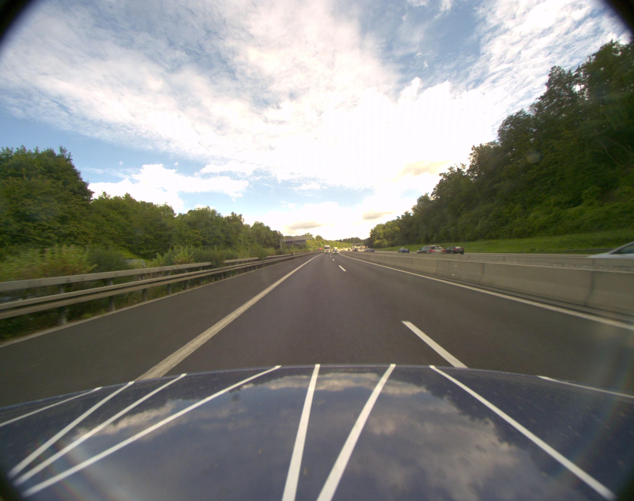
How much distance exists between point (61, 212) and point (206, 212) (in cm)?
3364

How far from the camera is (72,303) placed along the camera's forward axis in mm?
5695

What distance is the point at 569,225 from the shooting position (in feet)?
131

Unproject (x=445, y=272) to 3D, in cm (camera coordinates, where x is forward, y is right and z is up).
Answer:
(1145, 654, -102)

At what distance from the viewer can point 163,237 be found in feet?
124

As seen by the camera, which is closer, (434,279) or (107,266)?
(107,266)

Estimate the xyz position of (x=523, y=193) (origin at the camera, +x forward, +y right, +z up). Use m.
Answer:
(55.53, 51.16, 14.88)

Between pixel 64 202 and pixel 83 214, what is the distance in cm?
208

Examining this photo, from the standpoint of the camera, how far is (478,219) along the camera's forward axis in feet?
204

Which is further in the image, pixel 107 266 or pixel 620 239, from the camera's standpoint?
pixel 620 239

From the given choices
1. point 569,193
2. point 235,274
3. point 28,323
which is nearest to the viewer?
point 28,323

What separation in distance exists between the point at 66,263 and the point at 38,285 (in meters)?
0.72

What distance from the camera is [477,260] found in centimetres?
1272

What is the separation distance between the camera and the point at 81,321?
21.9ft

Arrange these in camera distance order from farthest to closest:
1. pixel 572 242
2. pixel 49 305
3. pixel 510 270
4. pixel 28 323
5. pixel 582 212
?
pixel 582 212
pixel 572 242
pixel 510 270
pixel 28 323
pixel 49 305

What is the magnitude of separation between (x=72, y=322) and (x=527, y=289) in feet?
44.3

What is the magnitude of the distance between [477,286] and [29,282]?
14034 mm

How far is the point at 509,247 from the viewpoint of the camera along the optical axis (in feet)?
132

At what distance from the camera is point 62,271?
6048 millimetres

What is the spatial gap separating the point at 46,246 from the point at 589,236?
213 ft

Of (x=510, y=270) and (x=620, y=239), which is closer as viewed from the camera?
(x=510, y=270)

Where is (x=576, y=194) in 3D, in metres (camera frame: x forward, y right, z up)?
(43.51, 50.42, 11.48)

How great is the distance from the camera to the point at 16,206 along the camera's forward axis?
21.8 meters
